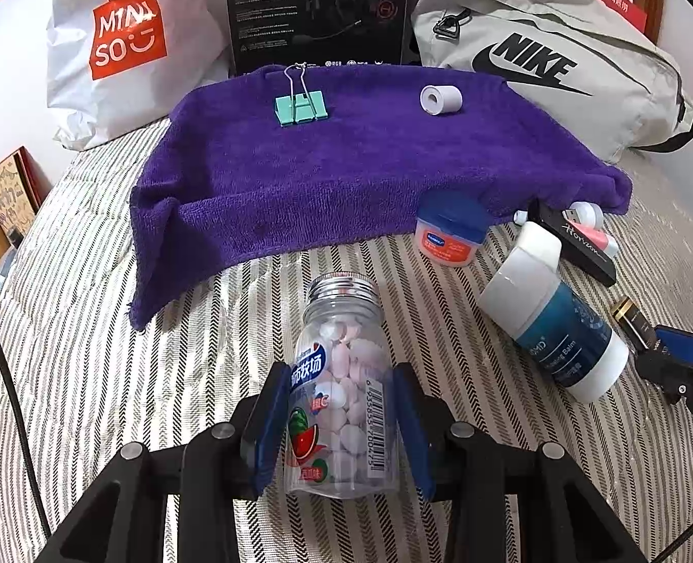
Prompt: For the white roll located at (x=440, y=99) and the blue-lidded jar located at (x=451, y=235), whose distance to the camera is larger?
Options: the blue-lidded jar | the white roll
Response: the white roll

